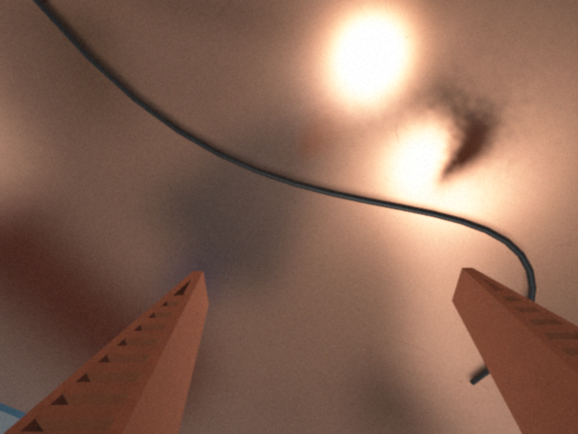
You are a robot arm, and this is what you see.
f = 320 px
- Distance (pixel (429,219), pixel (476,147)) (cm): 4.0
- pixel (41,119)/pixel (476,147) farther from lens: pixel (41,119)
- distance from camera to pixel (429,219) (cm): 15.9
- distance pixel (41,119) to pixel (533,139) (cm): 26.4
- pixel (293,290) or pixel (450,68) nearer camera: pixel (450,68)
